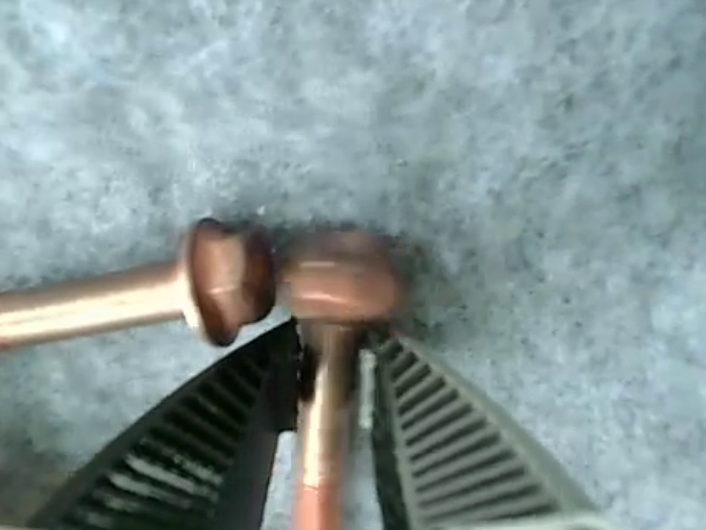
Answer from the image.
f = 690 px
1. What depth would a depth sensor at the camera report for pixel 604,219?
11.2 cm.
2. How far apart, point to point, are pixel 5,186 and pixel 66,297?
2.1 cm.
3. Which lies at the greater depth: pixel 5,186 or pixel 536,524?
Pixel 5,186.
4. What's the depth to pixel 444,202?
11.2 cm.
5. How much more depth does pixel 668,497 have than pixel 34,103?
2.9 cm.
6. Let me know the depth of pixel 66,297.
11.4 cm.
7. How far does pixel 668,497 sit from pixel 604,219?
6.0 cm.
